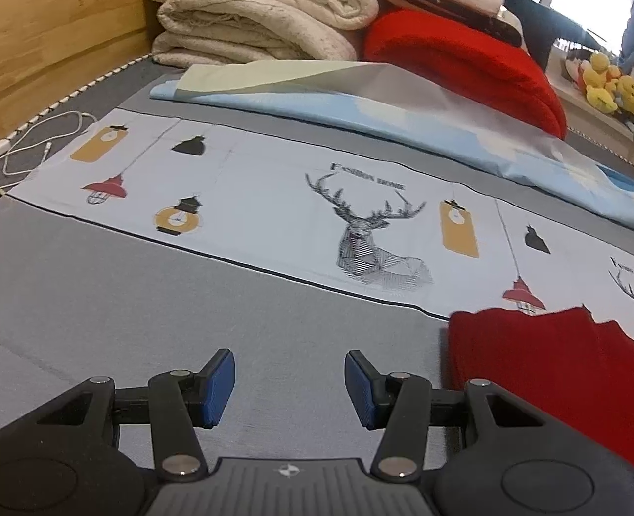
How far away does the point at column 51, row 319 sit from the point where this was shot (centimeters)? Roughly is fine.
Depth: 31 cm.
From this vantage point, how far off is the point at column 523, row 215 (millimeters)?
Maybe 608 mm.
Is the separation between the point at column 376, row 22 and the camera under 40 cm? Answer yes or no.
No.
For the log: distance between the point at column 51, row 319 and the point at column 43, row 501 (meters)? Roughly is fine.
I'd say 0.36 m.
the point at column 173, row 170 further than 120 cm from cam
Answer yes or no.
No.
